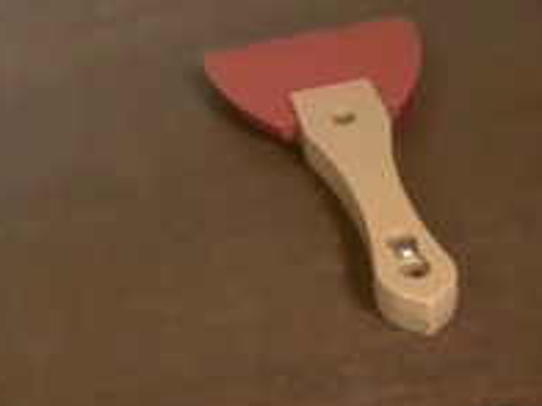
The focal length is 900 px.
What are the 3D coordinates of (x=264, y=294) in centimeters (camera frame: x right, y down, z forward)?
(-0.4, 3.3, 34.0)

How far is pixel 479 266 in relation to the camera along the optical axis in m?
0.34

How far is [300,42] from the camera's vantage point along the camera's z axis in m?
0.46

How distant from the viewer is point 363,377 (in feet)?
1.02

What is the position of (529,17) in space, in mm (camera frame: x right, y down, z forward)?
(118, -89, 468)

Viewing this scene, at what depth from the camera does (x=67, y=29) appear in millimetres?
515

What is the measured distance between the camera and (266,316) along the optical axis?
332mm

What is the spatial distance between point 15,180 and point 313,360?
0.17m

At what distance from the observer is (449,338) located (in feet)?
1.05

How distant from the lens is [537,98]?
16.42 inches

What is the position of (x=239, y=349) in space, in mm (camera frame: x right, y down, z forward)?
(-12, 50, 320)

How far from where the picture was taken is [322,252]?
0.35 m

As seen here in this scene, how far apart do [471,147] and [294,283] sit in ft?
0.33

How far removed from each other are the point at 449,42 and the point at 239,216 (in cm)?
15.1

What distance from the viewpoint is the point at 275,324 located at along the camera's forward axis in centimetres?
32.8

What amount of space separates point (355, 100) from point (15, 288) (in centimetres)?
16.2
